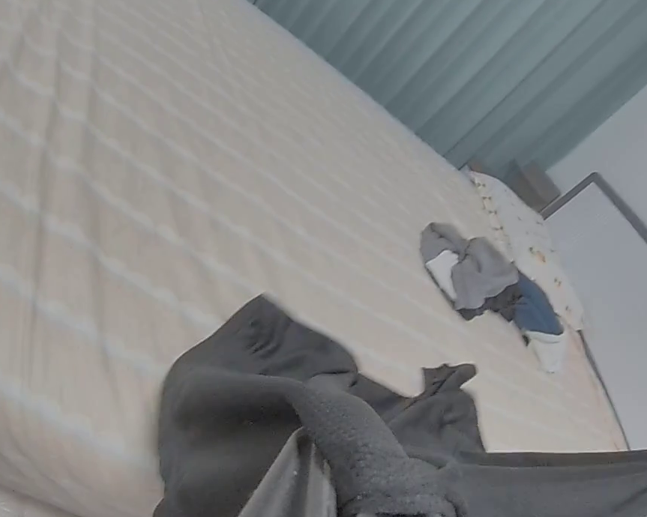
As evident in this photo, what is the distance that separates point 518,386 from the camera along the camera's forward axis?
2.494ft

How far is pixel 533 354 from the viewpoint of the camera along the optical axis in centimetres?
89.7

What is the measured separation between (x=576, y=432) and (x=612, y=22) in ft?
5.90

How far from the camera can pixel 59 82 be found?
0.42 metres

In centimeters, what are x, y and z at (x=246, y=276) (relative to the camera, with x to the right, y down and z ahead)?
(-9.3, 2.2, 46.5)

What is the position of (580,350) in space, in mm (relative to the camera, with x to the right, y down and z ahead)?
(901, 336, 1200)

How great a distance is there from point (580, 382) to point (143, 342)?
4.028 ft

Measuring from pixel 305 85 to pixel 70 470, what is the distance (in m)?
1.02

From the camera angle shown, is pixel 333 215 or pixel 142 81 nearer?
pixel 142 81

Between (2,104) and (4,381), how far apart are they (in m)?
0.32

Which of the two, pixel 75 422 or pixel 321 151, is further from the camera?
pixel 321 151

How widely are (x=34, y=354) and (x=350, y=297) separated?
41.1cm

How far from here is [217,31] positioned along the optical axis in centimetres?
87.5

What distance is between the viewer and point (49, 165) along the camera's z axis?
36.0 centimetres

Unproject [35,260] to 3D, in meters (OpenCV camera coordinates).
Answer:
(-0.257, 0.005, 0.302)

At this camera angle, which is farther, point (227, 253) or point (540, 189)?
point (540, 189)

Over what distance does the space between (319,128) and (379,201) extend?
22.9 cm

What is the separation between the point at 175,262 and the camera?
40.7 cm

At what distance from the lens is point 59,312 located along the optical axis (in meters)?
0.29

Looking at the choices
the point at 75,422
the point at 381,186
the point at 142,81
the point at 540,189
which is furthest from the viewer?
the point at 540,189

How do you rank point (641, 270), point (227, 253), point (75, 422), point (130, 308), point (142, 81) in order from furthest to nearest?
point (641, 270), point (142, 81), point (227, 253), point (130, 308), point (75, 422)

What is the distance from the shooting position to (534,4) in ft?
4.51

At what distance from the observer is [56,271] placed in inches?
12.23
